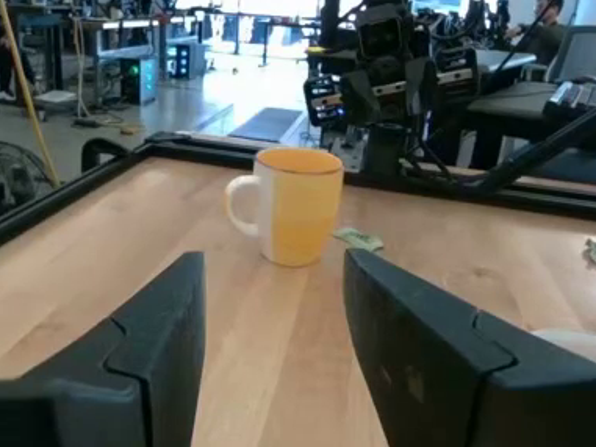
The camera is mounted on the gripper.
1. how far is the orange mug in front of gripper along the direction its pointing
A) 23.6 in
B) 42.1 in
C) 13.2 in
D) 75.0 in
C) 13.2 in
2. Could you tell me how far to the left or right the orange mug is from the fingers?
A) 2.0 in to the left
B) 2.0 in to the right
B) 2.0 in to the right
